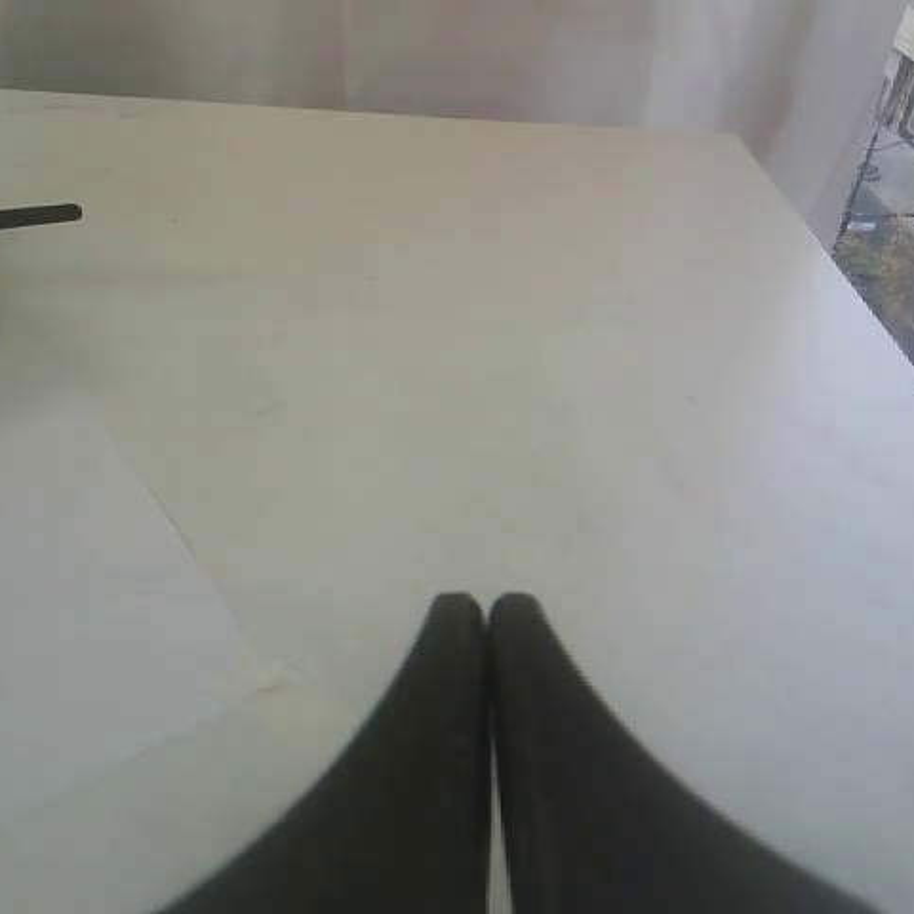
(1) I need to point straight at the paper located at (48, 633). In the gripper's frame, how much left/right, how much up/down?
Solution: 0.131 meters left; 0.094 meters down
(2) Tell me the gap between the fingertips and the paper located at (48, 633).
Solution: 0.224 meters
